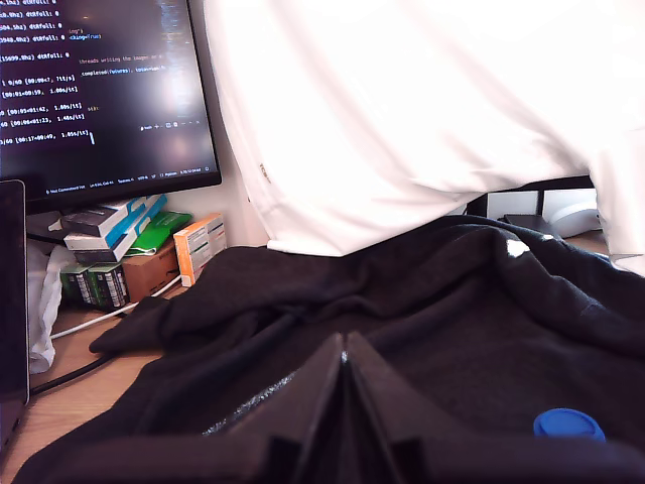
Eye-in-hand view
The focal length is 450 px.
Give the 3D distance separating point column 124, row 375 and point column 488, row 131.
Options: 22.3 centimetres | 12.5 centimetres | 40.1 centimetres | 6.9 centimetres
40.1 centimetres

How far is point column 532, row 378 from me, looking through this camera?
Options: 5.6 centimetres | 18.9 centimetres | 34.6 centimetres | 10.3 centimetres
34.6 centimetres

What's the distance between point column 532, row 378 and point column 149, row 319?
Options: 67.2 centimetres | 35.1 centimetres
35.1 centimetres

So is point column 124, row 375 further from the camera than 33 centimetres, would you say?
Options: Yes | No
Yes

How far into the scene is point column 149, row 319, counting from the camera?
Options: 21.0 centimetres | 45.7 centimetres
45.7 centimetres

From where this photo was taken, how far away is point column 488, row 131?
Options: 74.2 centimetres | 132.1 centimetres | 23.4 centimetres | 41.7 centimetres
41.7 centimetres

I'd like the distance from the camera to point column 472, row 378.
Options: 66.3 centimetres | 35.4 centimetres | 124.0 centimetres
35.4 centimetres

